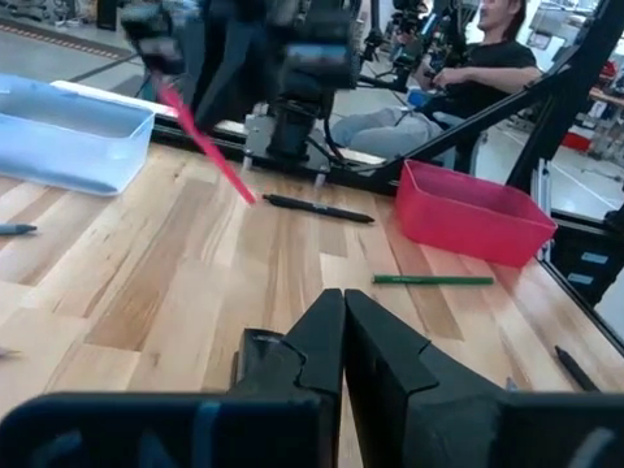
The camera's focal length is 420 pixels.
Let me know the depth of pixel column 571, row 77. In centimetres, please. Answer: 57.1 centimetres
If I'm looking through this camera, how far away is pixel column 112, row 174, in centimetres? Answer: 43.9 centimetres
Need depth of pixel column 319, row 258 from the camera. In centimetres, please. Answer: 44.7 centimetres
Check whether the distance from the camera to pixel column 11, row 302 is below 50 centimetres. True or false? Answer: true
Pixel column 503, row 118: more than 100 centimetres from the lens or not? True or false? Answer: false
